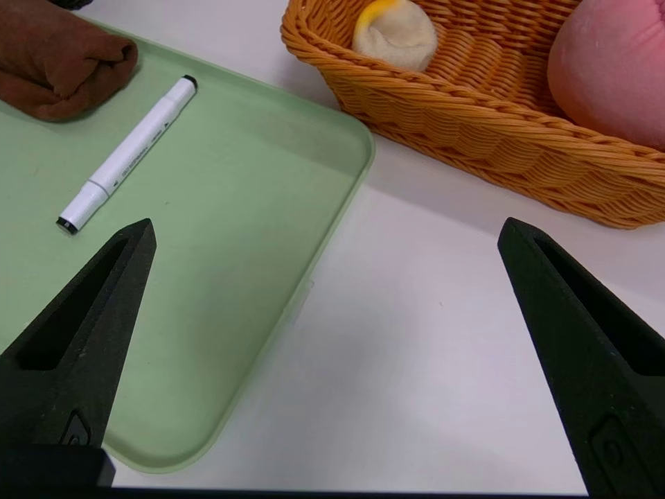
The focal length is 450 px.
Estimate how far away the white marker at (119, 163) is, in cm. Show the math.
Real size ≈ 15.0 cm
Opposite edges: (64, 228), (193, 77)
Size in the image = sqrt((193 - 64)^2 + (228 - 77)^2) = 199 px
Depth = focal length * real size / size in the image = 450 * 15.0 / 199 = 33.9 cm
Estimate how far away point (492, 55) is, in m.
0.358
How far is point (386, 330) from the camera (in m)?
0.273
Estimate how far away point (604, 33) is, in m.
0.262
